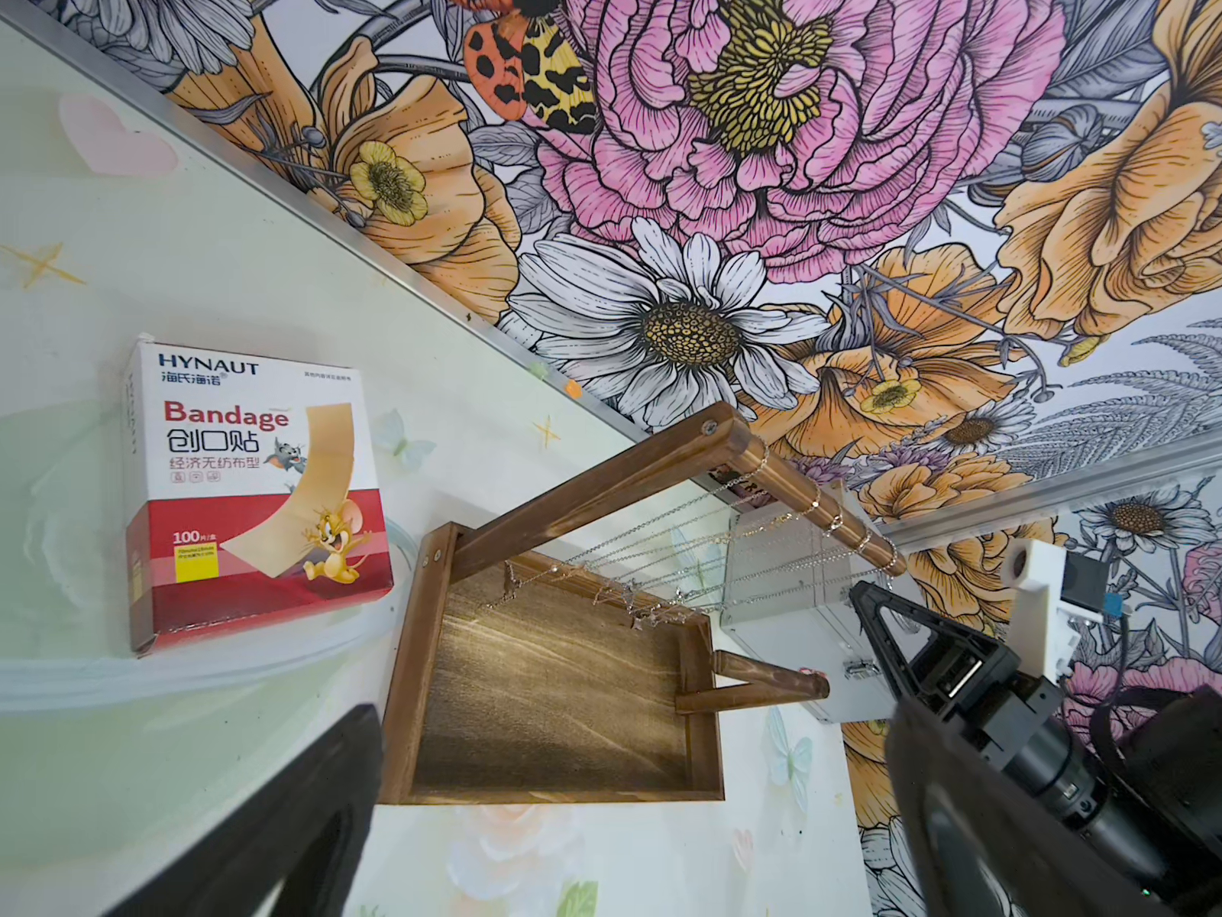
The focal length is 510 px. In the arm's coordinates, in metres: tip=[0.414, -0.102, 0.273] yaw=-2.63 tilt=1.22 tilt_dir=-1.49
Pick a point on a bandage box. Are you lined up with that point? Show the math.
Bandage box: pixel (257, 533)
Where the gripper would land if it went straight down: (223, 766)
Gap right in the picture ~ -0.030 m (measured parallel to the ground, though from here the point appears right of the landing spot)
Gap up in the picture ~ 0.092 m
Picture right, in the arm's axes = (cos(yaw), sin(yaw)) = (cos(-2.63), sin(-2.63)) = (-0.872, -0.490)
Picture up, in the arm's axes = (-sin(yaw), cos(yaw)) = (0.490, -0.872)
Move = gap right * picture right + gap up * picture up = -0.030 * (-0.872, -0.490) + 0.092 * (0.490, -0.872) = (0.071, -0.066) m
New position = tip + move = (0.414, -0.102) + (0.071, -0.066) = (0.485, -0.168) m
Distance to move = sqrt(0.071**2 + (-0.066)**2) = 0.097 m
Lined up (within 0.02 m)? 0.097 >= 0.02, so no
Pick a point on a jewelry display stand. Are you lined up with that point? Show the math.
Jewelry display stand: pixel (553, 695)
Where the gripper would land if it went straight down: (223, 766)
Gap right in the picture ~ 0.199 m
Gap up in the picture ~ 0.048 m
Picture right, in the arm's axes = (cos(yaw), sin(yaw)) = (cos(-2.63), sin(-2.63)) = (-0.872, -0.490)
Picture up, in the arm's axes = (-sin(yaw), cos(yaw)) = (0.490, -0.872)
Move = gap right * picture right + gap up * picture up = 0.199 * (-0.872, -0.490) + 0.048 * (0.490, -0.872) = (-0.150, -0.139) m
New position = tip + move = (0.414, -0.102) + (-0.150, -0.139) = (0.264, -0.241) m
Distance to move = sqrt((-0.150)**2 + (-0.139)**2) = 0.205 m
Lined up (within 0.02 m)? 0.205 >= 0.02, so no
